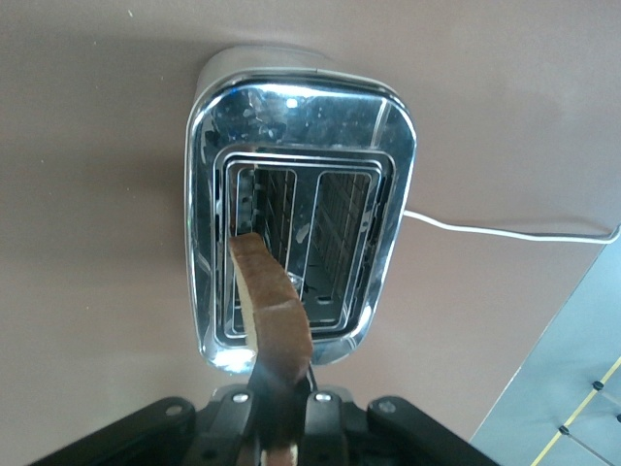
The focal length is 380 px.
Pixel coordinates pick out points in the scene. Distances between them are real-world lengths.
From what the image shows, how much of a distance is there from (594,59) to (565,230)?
0.833 ft

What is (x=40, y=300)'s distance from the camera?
448 mm

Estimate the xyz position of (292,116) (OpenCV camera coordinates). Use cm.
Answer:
(-1.2, -7.0, 22.2)

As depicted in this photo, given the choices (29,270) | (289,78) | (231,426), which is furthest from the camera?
(29,270)

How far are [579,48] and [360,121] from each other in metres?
0.387

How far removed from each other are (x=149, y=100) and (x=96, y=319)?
0.292 meters

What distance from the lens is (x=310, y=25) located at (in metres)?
0.367

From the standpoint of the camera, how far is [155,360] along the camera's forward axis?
536 mm

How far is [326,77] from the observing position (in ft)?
0.737

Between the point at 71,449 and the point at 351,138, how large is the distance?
0.202 meters

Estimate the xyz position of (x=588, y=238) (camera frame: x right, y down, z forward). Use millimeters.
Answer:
(451, 6, 609)

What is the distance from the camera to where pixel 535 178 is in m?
0.524

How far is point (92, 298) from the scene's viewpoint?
46.3 cm

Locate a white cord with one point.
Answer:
(505, 232)

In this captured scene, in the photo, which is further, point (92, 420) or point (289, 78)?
point (92, 420)

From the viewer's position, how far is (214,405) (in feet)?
0.380

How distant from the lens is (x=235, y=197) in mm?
241

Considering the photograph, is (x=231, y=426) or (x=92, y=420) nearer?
(x=231, y=426)

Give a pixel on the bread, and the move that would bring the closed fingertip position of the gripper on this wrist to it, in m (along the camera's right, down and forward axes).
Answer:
[276, 312], offset (-0.005, -0.027, -0.007)
